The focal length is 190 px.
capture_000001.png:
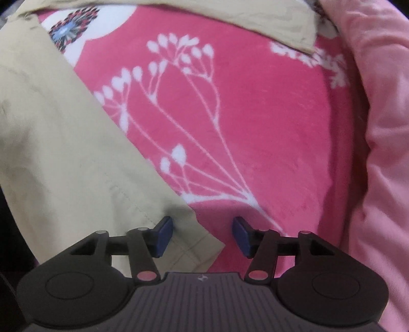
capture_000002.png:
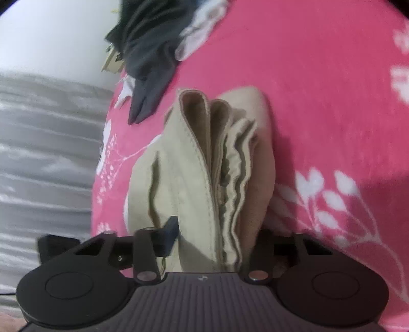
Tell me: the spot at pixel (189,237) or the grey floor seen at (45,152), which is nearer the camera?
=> spot at pixel (189,237)
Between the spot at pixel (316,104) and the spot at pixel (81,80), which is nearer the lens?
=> spot at pixel (316,104)
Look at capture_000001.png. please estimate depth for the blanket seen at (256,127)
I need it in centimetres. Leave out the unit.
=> 14.9
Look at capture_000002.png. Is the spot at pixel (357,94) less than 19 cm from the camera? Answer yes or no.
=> yes
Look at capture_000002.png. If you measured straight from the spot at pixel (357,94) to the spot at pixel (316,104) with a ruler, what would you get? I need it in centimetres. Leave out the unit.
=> 3.4
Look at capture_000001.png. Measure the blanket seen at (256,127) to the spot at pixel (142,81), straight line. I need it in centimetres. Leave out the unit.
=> 10.7
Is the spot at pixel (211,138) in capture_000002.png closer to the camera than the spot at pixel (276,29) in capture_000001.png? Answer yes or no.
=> yes
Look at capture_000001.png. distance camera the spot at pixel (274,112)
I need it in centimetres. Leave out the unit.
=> 15.2
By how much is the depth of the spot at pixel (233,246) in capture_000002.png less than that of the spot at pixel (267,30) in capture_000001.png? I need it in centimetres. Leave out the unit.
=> 8.0
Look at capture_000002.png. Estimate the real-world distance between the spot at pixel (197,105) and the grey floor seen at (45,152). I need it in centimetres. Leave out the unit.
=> 147.4
